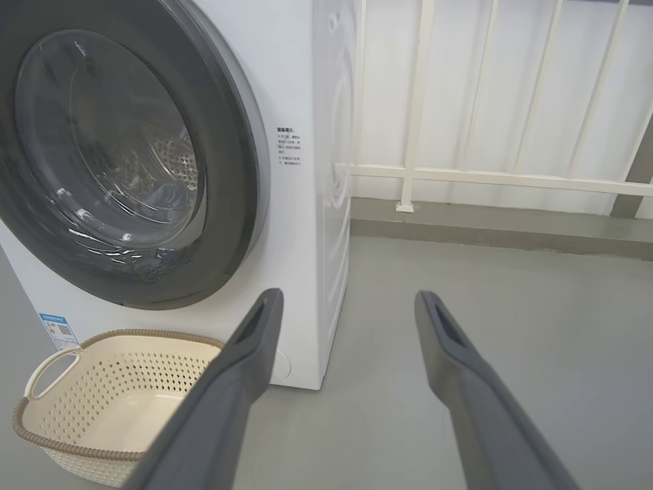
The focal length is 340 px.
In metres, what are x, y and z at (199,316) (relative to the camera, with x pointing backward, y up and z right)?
(-0.581, -0.121, -0.215)

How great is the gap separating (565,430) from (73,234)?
2.876 ft

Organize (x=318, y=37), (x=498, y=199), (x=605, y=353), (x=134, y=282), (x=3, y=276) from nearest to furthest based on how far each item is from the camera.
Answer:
(x=318, y=37)
(x=134, y=282)
(x=605, y=353)
(x=3, y=276)
(x=498, y=199)

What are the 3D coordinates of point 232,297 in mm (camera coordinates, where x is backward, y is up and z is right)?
(-548, -84, -150)

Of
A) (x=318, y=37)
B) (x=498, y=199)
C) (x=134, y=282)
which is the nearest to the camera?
(x=318, y=37)

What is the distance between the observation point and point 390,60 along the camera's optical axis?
112.1 centimetres

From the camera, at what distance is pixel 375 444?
1.796 feet

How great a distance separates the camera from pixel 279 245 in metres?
0.486

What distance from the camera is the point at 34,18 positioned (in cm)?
38.6

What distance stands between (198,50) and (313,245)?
0.868 ft

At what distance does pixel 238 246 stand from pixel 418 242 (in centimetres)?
89.4

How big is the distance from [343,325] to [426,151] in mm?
778

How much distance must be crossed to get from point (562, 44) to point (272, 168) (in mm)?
1140

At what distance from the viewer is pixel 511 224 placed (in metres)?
1.224

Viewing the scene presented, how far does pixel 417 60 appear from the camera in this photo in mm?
1043

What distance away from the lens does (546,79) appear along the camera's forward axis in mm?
1071

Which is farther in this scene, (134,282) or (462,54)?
(462,54)

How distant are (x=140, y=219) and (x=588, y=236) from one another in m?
1.352

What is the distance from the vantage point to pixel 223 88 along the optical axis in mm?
353

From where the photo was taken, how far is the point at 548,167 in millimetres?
1194

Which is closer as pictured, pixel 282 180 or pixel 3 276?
pixel 282 180

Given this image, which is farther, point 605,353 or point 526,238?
point 526,238

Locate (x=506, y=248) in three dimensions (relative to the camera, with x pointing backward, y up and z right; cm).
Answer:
(-119.1, -1.4, 65.0)
